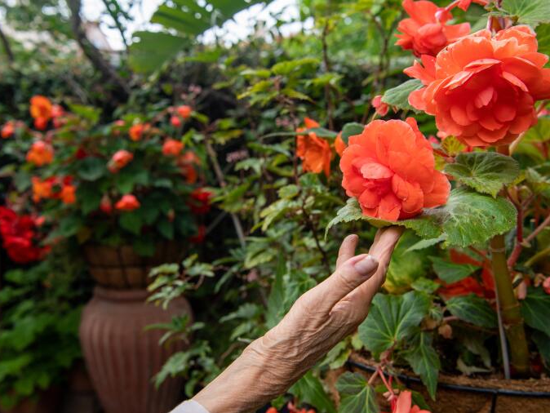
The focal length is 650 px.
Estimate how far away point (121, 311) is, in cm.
182.2
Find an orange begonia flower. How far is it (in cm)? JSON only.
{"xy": [485, 86], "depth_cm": 58.4}
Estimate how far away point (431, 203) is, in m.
0.601
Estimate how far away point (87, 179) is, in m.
1.655
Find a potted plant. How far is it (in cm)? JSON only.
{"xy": [117, 233], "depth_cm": 177.7}
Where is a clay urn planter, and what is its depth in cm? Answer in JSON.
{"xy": [129, 338], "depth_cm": 176.4}
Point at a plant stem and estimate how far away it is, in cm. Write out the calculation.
Position in the image: (509, 308)
Edge pixels: (494, 237), (524, 375)
Span in the image = √((524 - 494)² + (375 - 237)²) = 141 px
Physical span ≈ 16.5 cm
Depth = focal length · physical span / span in the image = 650 · 16.5 / 141 = 76.1 cm
